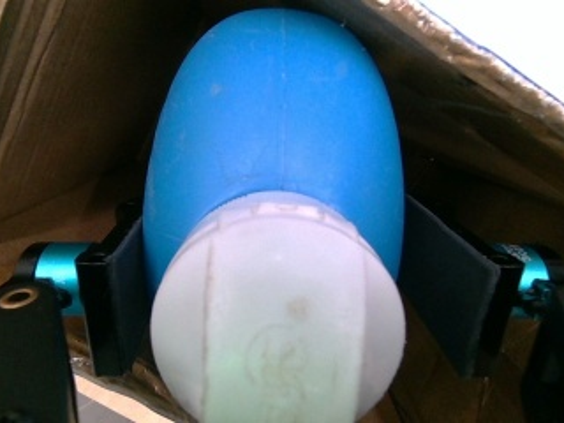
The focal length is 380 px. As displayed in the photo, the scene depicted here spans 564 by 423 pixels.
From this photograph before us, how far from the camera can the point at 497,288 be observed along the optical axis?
0.076 metres

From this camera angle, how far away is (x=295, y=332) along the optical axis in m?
0.055

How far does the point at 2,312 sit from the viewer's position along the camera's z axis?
0.058m

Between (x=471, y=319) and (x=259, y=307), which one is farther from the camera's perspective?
(x=471, y=319)

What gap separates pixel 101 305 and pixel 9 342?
1.9cm

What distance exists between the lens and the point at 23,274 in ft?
0.230

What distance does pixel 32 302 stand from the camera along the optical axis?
0.060m

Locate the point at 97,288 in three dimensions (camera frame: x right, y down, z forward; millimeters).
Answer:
(-35, 15, 70)

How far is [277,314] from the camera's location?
0.179 ft

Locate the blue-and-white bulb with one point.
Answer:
(274, 230)

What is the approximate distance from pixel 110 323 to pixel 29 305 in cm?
1.6

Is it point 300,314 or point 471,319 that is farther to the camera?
point 471,319

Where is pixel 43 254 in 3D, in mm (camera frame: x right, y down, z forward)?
(-48, 9, 73)

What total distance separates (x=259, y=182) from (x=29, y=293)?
4.5 centimetres

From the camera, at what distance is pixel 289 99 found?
78 millimetres

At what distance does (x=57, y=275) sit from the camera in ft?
0.234

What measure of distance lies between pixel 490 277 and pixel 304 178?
40mm
